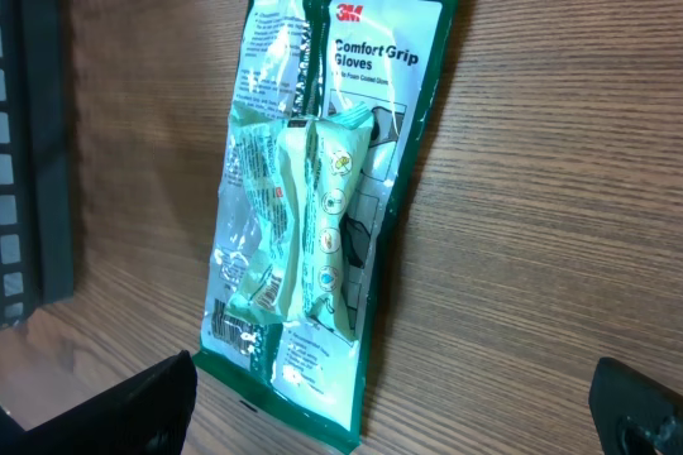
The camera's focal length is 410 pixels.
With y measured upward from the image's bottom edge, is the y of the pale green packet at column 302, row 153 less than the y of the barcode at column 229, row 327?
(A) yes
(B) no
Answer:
B
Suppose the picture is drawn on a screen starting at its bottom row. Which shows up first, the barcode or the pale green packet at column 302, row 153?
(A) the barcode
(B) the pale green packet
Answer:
A
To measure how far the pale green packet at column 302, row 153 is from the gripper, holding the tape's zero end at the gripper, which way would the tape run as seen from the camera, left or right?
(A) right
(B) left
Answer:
B
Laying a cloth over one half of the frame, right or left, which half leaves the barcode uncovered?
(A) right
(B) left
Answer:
A
